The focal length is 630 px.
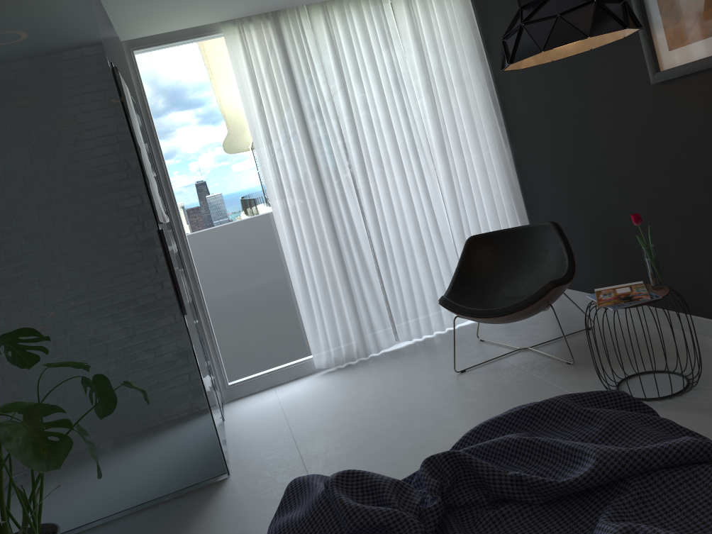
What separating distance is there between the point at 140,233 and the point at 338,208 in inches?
64.9

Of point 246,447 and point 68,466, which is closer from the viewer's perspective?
point 68,466

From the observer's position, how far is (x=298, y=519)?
1.44 metres

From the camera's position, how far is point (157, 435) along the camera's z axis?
3.11 m

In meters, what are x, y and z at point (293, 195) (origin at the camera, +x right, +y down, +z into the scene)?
(-0.43, -0.50, 4.33)

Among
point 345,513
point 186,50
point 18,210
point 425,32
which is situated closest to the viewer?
point 345,513

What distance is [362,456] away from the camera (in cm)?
303

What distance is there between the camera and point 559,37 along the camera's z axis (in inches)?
96.1

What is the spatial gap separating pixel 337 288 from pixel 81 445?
1.92 metres

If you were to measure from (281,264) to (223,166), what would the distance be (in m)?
0.80

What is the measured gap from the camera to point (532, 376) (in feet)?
11.1

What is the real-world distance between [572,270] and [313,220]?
176cm

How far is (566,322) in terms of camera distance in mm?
4111

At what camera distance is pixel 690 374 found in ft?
9.54

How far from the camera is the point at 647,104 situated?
10.4 feet

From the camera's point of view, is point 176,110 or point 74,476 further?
point 176,110

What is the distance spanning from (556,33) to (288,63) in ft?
7.15

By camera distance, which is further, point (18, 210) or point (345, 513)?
point (18, 210)

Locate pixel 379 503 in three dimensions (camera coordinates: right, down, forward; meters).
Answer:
(0.05, 0.49, 1.36)

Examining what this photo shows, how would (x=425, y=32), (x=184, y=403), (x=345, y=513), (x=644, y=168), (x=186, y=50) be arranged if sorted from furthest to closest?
(x=425, y=32), (x=186, y=50), (x=644, y=168), (x=184, y=403), (x=345, y=513)

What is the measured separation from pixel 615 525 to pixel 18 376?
2.70 m

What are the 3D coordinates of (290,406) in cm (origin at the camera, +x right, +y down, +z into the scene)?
(-41, 86, 397)

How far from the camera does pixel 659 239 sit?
3404 millimetres
